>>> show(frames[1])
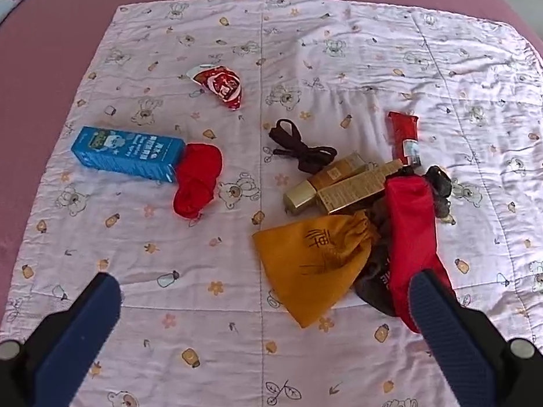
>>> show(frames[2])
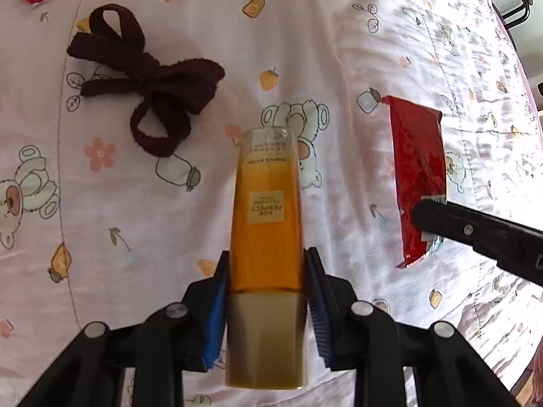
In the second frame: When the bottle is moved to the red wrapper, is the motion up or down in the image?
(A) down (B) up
(B)

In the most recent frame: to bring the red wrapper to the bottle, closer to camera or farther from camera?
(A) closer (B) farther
(A)

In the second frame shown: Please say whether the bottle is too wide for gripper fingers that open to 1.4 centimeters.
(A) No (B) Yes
(B)

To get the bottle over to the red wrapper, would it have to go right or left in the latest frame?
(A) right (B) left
(A)

